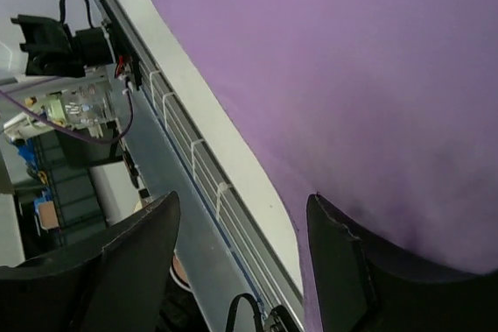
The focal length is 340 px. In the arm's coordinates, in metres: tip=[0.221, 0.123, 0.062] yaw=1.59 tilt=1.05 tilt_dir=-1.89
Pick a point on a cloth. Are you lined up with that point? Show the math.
Cloth: pixel (373, 72)
Spot straight below the gripper: (316, 175)
Gap right in the image ≈ 0.020 m
Gap up in the image ≈ 0.057 m
Image right, in the arm's axes = (cos(yaw), sin(yaw)) = (cos(1.59), sin(1.59)) = (-0.019, 1.000)
Image up, in the arm's axes = (-sin(yaw), cos(yaw)) = (-1.000, -0.019)
Move = gap right × image right + gap up × image up = 0.020 × (-0.019, 1.000) + 0.057 × (-1.000, -0.019) = (-0.057, 0.019) m
Goal = tip + move = (0.221, 0.123) + (-0.057, 0.019) = (0.164, 0.142) m
Distance to move = √((-0.057)² + 0.019²) = 0.060 m
Lined up (within 0.02 m)? 0.060 ≥ 0.02, so no
